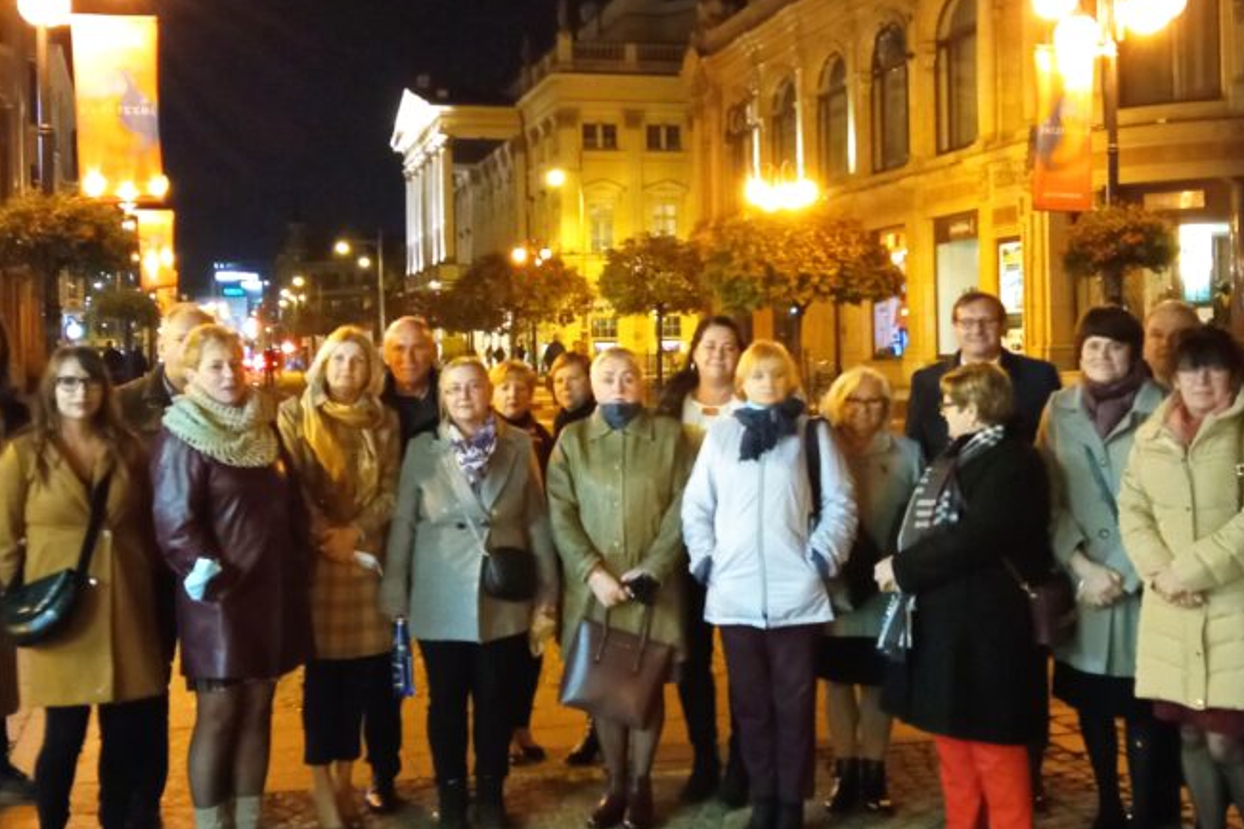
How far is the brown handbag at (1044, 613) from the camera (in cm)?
480.0
